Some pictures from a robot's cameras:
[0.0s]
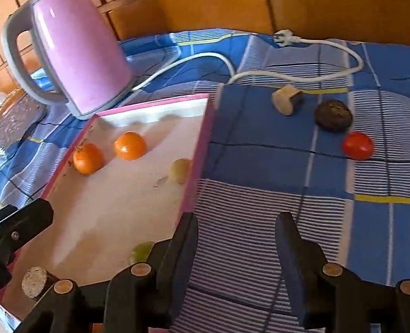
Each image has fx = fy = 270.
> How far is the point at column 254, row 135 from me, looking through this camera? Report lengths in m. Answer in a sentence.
Seen from the camera, the point at column 254, row 135 lies at a depth of 0.287 m.
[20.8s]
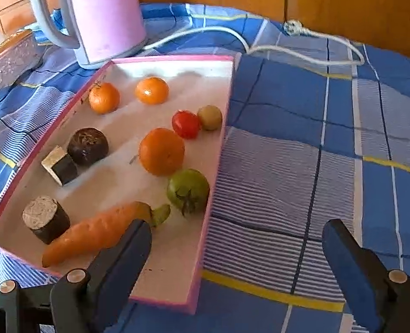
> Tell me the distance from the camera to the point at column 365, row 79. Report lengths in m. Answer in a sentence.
The point at column 365, row 79 has a depth from the camera of 0.311 m.
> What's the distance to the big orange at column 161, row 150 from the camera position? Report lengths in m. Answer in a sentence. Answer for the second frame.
Measured from the camera, the big orange at column 161, row 150 is 0.216 m away.
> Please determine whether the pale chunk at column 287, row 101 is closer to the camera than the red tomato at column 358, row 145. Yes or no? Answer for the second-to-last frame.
no
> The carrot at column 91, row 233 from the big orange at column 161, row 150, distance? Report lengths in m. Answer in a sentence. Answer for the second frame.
A string stretched from the carrot at column 91, row 233 to the big orange at column 161, row 150 would measure 0.087 m.
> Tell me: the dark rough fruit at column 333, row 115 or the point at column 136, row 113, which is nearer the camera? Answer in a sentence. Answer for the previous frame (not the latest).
Comparing the dark rough fruit at column 333, row 115 with the point at column 136, row 113, the nearer to the camera is the dark rough fruit at column 333, row 115.
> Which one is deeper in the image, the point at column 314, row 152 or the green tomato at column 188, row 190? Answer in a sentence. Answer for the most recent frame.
Between the green tomato at column 188, row 190 and the point at column 314, row 152, the more distant from the lens is the point at column 314, row 152.
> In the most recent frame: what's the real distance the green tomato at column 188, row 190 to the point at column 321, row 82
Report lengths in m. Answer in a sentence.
Measured in 3D, the distance from the green tomato at column 188, row 190 to the point at column 321, row 82 is 0.256 m.
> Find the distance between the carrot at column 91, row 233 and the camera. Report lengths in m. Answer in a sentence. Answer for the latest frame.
From the lens, the carrot at column 91, row 233 is about 0.172 m away.
